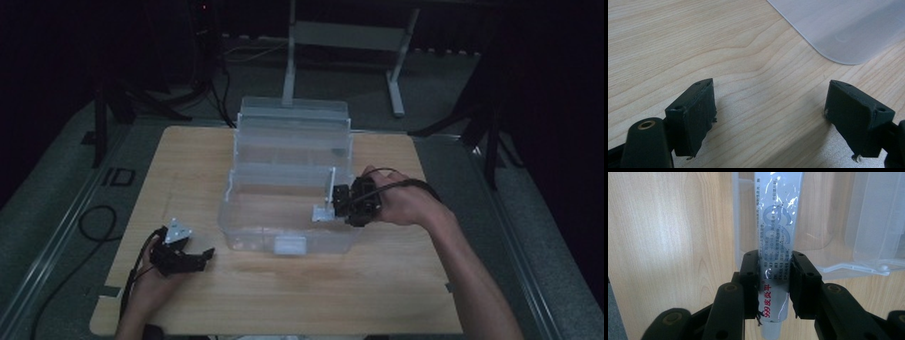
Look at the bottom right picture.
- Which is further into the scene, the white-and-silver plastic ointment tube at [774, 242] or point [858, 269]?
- point [858, 269]
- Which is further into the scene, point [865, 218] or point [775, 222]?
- point [865, 218]
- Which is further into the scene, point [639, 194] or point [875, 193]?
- point [875, 193]
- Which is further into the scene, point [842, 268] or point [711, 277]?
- point [711, 277]
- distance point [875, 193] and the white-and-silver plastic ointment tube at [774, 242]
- about 29.2 cm
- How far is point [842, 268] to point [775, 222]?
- about 12.3 cm
